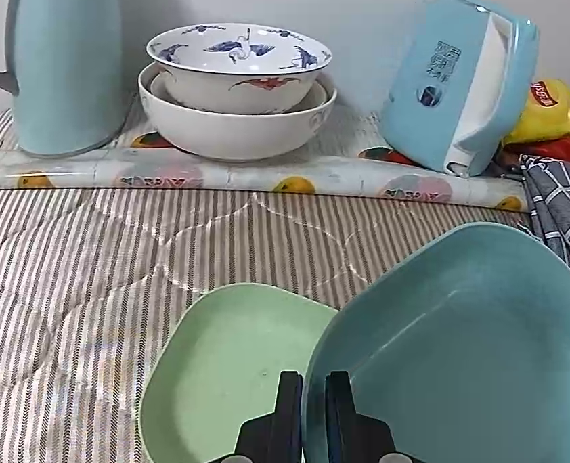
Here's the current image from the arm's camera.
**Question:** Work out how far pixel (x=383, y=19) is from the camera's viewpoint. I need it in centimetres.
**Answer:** 46 centimetres.

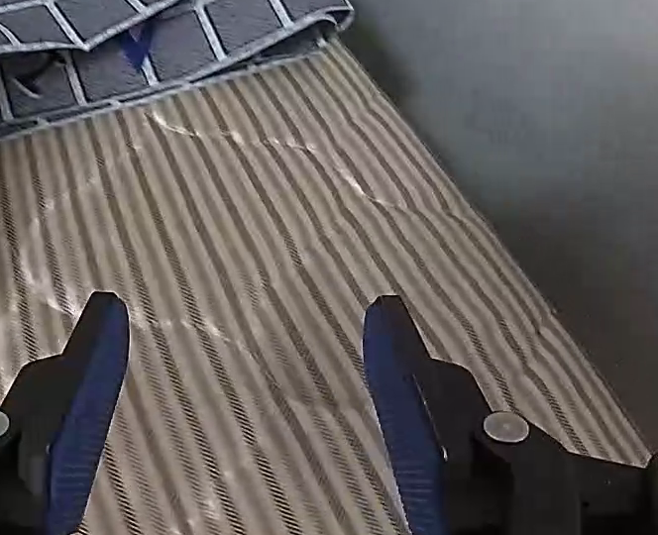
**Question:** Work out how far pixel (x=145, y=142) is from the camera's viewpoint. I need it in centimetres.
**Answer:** 28 centimetres.

